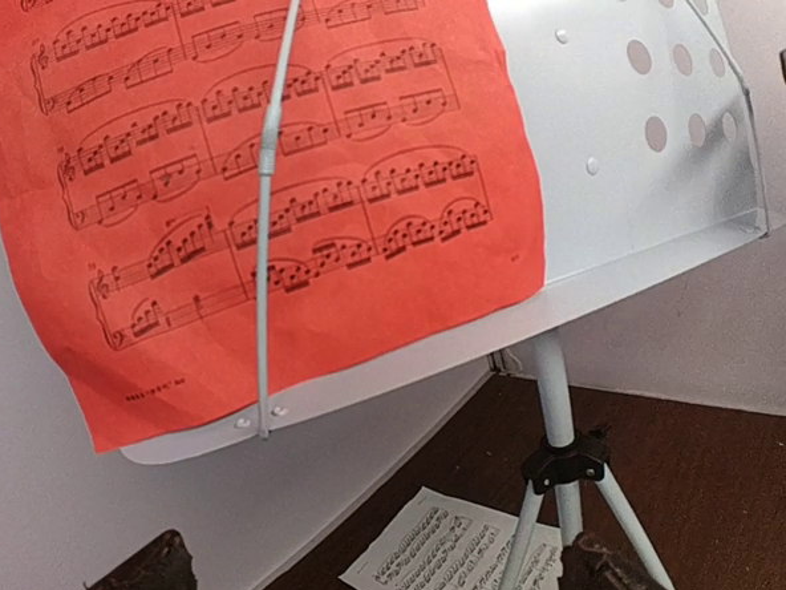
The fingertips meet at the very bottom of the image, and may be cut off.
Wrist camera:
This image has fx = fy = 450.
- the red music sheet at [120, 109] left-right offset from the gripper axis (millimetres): 91 left
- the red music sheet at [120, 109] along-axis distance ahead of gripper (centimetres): 8.5
